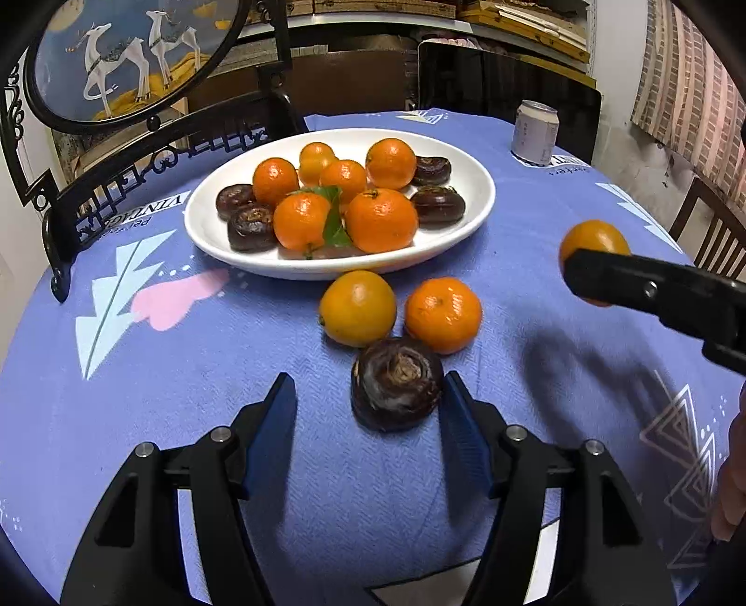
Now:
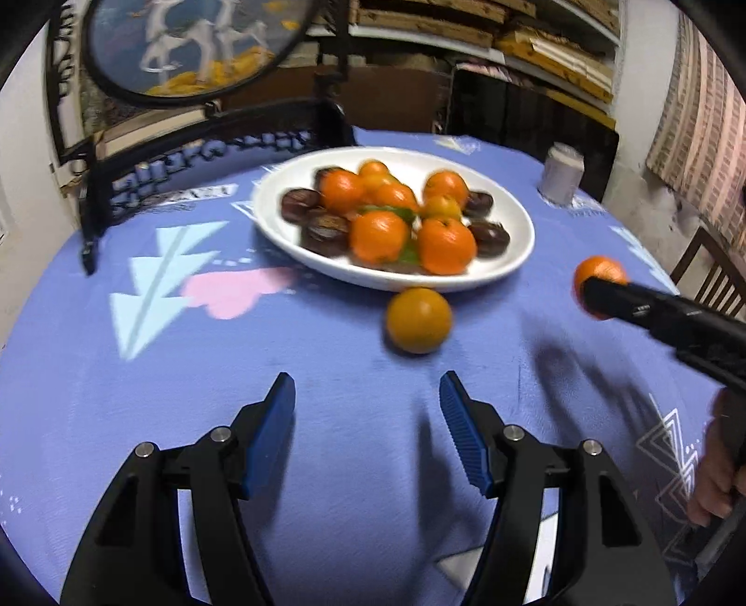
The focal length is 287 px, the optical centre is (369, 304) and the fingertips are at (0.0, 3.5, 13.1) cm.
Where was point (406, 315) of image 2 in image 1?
[339, 304]
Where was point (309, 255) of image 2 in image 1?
[228, 253]
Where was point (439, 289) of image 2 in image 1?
[378, 269]
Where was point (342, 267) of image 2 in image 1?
[261, 261]
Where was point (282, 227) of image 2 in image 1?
[216, 227]
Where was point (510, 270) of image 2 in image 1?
[460, 237]
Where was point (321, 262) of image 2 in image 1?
[241, 259]
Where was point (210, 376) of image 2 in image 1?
[149, 388]
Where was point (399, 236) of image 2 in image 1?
[320, 217]
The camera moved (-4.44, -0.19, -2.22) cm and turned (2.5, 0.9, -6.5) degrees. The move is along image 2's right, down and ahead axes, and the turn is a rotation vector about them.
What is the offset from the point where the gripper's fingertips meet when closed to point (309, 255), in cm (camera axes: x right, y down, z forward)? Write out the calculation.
Same point in image 1: (228, 253)
Lens distortion: too large to triangulate
Depth ≈ 16.4 cm
Right of the camera = (x - centre x) × depth / focal length = (309 - 369) × 16.4 / 287 = -3.4 cm
Down from the camera = (y - centre y) × depth / focal length = (255 - 304) × 16.4 / 287 = -2.8 cm
Offset = (right, down, depth) - fingertips = (-3.4, -2.8, 16.4) - (0.0, 3.5, 13.1) = (-3.4, -6.3, 3.3) cm
Between the fingers? no
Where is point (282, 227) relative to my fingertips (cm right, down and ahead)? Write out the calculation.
Same point in image 1: (216, 227)
Lens distortion: too large to triangulate
Depth ≈ 22.4 cm
Right of the camera ≈ -7.2 cm
Down from the camera ≈ -6.4 cm
Offset = (right, down, depth) - fingertips = (-7.2, -6.4, 22.4) - (0.0, 3.5, 13.1) = (-7.2, -9.9, 9.3) cm
Between the fingers? no
